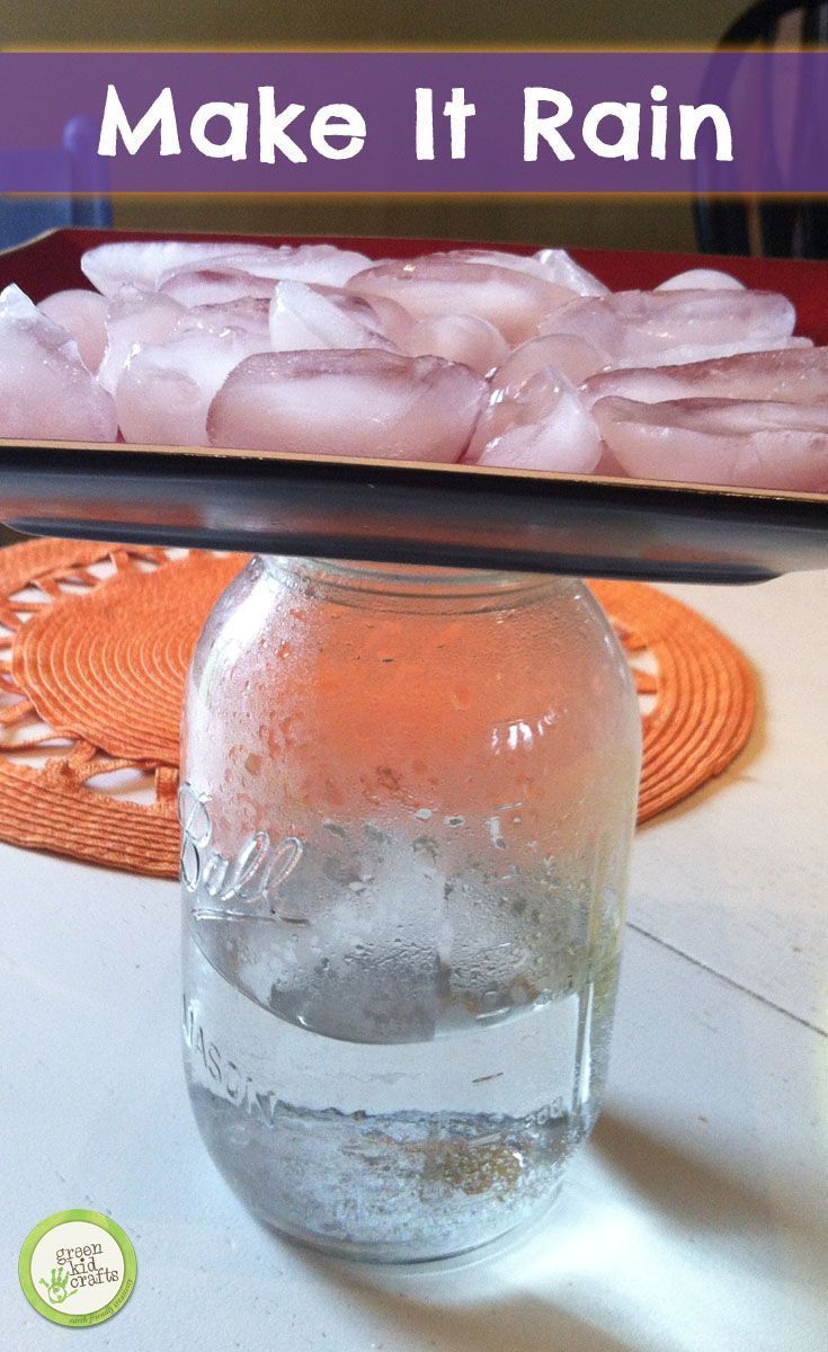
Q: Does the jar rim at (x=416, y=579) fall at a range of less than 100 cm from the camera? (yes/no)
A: Yes.
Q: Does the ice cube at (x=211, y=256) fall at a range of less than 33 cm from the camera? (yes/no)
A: No.
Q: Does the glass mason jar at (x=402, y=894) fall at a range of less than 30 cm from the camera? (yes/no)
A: No.
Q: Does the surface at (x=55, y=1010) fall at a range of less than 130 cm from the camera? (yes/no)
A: Yes.
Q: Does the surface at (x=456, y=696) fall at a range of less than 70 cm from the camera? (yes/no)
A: Yes.
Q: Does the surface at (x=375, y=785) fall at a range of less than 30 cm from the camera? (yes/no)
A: No.
